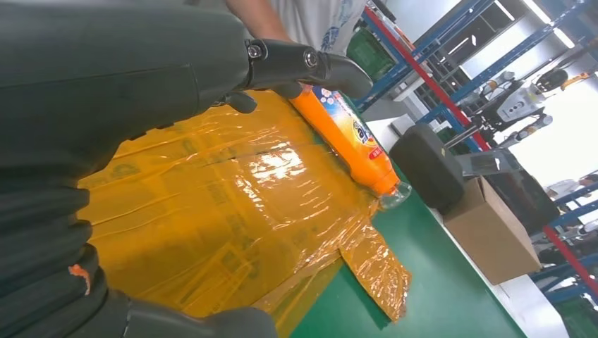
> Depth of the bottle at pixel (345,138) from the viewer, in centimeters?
Roughly 53.2cm.
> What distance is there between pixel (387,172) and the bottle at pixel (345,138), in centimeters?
Best guess: 9.8cm.
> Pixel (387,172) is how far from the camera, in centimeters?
Maybe 54.4cm.
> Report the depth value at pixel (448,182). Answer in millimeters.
The depth is 782mm.
